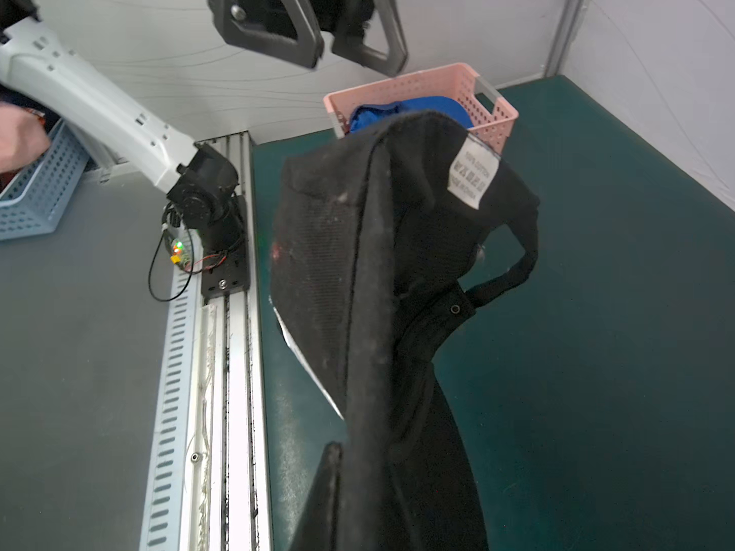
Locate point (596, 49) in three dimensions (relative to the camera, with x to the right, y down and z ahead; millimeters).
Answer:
(473, -438, 730)

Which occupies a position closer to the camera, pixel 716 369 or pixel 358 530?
pixel 358 530

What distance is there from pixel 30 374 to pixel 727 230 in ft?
3.378

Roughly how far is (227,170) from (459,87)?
514 mm

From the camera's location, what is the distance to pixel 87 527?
344 mm

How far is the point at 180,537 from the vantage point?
337 millimetres

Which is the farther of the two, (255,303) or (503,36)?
(503,36)

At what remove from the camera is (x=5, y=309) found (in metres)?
0.509

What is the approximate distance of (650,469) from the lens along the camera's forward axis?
1.196 feet

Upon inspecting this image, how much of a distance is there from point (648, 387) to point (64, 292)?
0.824m

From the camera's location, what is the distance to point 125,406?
1.361 ft

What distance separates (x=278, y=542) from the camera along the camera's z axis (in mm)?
334

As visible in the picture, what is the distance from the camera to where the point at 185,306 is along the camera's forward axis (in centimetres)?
50.0

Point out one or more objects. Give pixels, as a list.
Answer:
- white label [471, 176]

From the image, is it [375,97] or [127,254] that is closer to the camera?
[127,254]

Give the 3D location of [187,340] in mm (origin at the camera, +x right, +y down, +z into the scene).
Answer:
(-253, 84, 465)

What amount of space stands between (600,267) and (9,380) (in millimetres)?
840

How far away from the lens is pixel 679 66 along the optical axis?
599 mm
